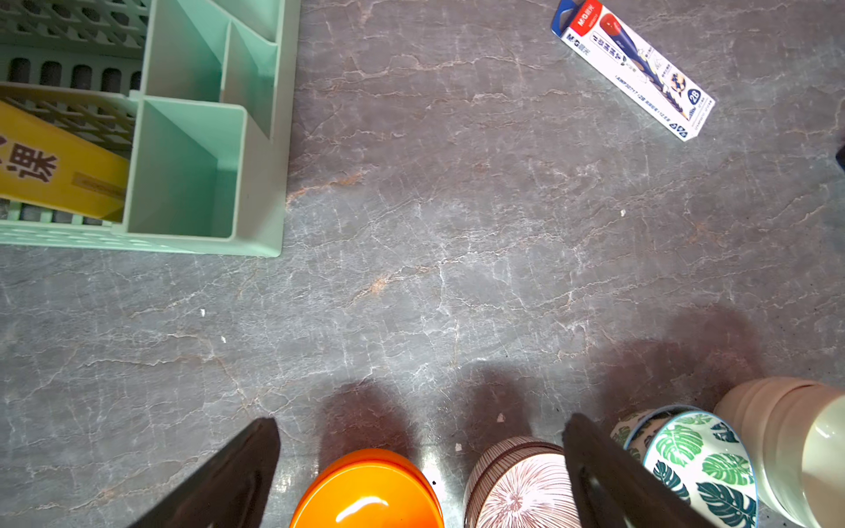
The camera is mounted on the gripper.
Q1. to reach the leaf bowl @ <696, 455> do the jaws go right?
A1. yes

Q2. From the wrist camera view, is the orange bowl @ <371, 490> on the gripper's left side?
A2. yes

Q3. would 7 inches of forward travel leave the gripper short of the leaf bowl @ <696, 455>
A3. no

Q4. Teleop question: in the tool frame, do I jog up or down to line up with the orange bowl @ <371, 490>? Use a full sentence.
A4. In the gripper's own frame, pointing straight at the orange bowl @ <371, 490> requires the gripper to move down.

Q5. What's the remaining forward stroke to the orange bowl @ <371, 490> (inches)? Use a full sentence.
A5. The approach-axis offset between the TCP and the orange bowl @ <371, 490> is 2.7 inches.

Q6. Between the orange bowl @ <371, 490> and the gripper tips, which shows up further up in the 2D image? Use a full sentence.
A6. The gripper tips are further up in the 2D image.

